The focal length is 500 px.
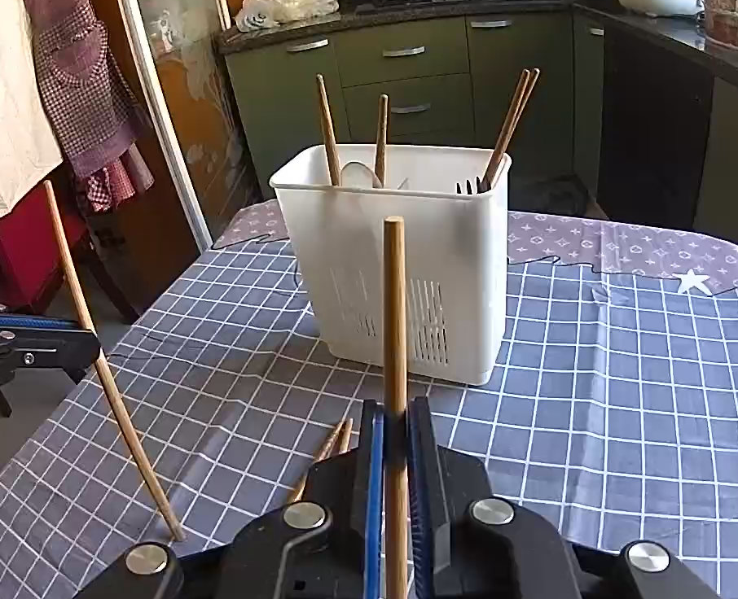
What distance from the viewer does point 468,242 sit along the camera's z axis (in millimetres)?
273

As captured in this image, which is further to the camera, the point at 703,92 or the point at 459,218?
the point at 703,92

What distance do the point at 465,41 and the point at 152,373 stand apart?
5.320ft

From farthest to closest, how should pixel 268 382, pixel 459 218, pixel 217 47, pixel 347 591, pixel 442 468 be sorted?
1. pixel 217 47
2. pixel 268 382
3. pixel 459 218
4. pixel 442 468
5. pixel 347 591

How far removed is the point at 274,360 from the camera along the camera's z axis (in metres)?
0.41

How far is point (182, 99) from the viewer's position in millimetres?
1364

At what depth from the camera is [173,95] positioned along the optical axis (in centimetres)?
131.3

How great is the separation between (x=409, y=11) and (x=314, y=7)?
0.43 m

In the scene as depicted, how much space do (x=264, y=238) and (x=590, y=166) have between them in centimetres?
153.8

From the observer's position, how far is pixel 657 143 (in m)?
1.14

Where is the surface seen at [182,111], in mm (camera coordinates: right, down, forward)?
(-566, -565, 1364)

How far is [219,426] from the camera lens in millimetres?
364

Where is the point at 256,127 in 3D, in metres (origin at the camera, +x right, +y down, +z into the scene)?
(-0.438, -0.663, 1.825)

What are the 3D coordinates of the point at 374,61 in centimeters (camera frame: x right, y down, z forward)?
(1.4, -85.1, 165.4)

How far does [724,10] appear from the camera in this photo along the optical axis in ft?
2.58

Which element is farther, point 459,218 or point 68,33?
point 68,33

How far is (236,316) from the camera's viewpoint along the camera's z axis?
1.544 ft

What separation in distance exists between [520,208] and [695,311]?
1.57 meters

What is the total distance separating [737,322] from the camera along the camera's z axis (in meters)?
0.35

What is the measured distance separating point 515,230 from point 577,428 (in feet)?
0.83

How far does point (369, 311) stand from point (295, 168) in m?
0.11

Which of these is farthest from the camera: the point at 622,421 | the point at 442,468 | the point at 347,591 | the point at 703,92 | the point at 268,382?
the point at 703,92

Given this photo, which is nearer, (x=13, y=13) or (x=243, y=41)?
(x=13, y=13)
